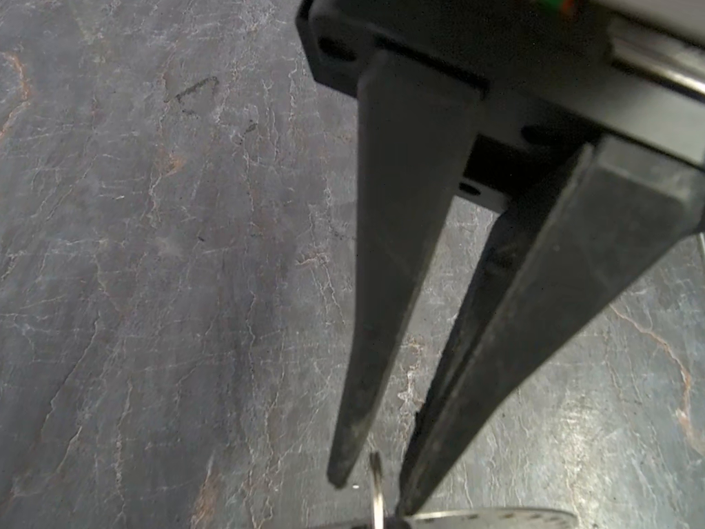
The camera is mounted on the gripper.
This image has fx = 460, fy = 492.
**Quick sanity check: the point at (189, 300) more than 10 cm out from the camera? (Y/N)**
Y

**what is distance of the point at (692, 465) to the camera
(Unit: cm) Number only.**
25.1

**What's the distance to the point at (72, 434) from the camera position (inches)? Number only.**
10.5

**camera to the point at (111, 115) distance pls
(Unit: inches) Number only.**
15.9

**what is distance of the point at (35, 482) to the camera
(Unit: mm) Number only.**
253

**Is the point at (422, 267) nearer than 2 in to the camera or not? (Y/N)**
N

